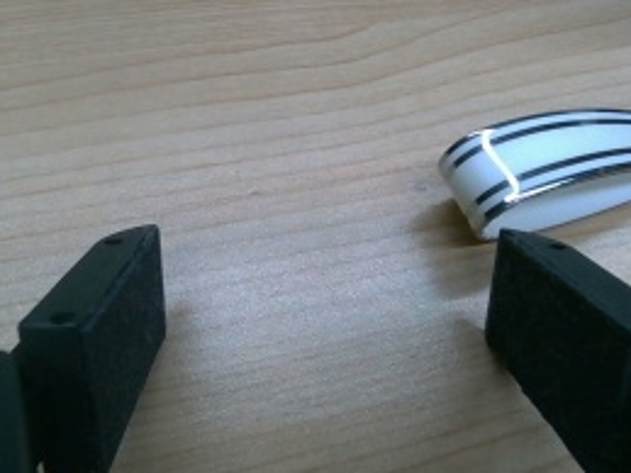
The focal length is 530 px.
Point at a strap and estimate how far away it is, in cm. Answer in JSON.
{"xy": [593, 162], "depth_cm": 10.4}
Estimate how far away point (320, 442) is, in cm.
9.6
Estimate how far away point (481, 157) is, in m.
0.103
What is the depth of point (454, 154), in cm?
10.6
